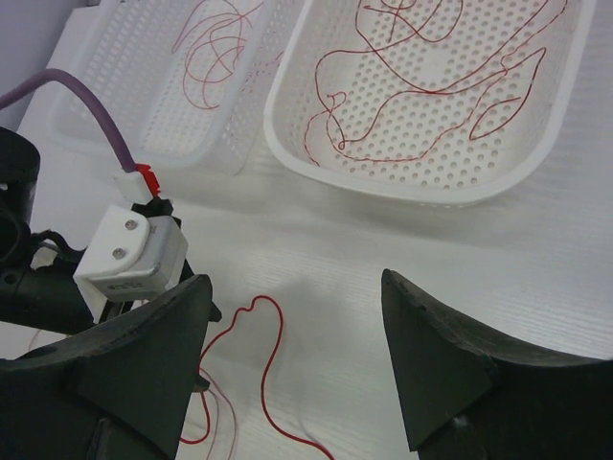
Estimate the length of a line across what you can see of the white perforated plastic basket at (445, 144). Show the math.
Real size ≈ 23.8 cm
Edge pixels: (267, 103), (567, 103)
Apparent size = 567 - 267 = 300 px
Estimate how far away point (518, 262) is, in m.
0.317
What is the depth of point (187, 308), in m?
0.118
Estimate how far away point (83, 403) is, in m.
0.065
